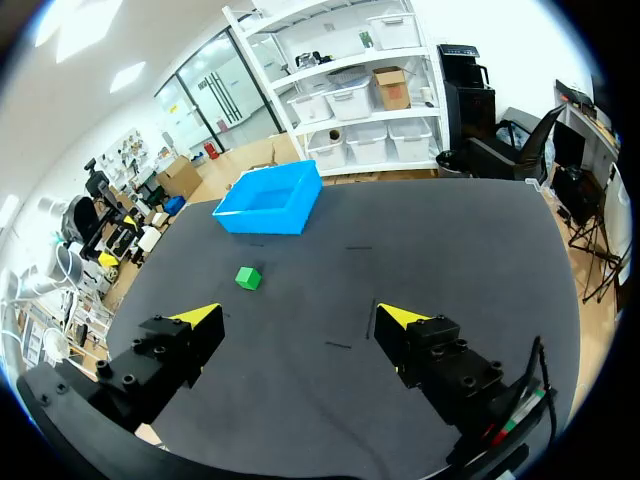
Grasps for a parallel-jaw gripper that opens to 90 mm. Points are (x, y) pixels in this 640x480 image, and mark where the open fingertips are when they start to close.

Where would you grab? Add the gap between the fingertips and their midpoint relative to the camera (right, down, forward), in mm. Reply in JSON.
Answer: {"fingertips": [[239, 287], [262, 272]], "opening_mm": 54, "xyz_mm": [-104, 86, 373]}

